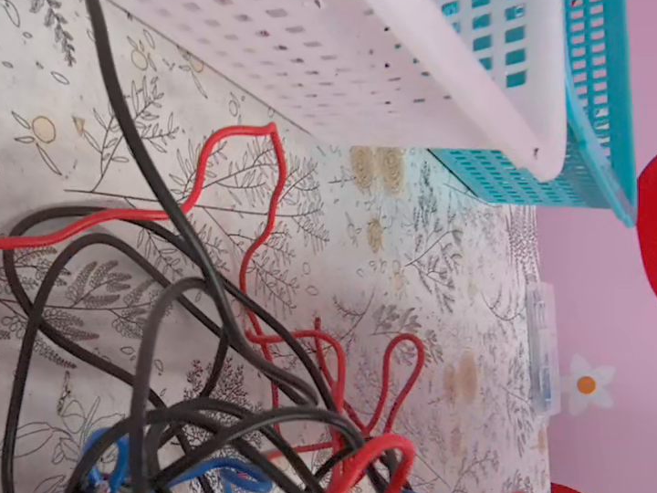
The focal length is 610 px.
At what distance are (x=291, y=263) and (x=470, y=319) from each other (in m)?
0.259

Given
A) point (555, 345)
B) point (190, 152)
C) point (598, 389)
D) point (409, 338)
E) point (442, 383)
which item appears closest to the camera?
point (190, 152)

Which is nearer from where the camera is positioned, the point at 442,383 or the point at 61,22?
the point at 61,22

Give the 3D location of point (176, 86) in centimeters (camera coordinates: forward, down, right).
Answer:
(24.8, -5.9, -6.3)

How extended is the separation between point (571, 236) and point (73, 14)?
2.274 feet

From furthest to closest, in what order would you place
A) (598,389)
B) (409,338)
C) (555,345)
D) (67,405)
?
(598,389)
(555,345)
(409,338)
(67,405)

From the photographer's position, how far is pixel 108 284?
0.659ft

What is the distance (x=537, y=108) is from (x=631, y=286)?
0.504m

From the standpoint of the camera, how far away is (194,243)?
20.7 cm

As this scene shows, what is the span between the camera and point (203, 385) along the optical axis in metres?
0.235

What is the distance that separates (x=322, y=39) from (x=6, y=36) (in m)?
0.100

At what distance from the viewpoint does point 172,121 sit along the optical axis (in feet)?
0.794

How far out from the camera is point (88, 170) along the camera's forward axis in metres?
0.201

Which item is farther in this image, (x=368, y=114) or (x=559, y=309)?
(x=559, y=309)

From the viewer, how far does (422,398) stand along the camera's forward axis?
16.57 inches

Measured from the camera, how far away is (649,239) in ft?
2.481

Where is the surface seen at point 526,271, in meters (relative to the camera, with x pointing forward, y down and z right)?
(0.685, 0.031, 0.192)

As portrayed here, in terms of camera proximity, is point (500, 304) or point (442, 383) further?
point (500, 304)

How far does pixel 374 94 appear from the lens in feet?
0.824

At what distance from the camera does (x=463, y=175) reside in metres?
0.516

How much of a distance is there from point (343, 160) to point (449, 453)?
0.719 feet

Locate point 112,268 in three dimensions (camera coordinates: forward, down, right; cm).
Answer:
(20.3, 0.7, -7.6)

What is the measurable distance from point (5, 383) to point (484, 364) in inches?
17.36
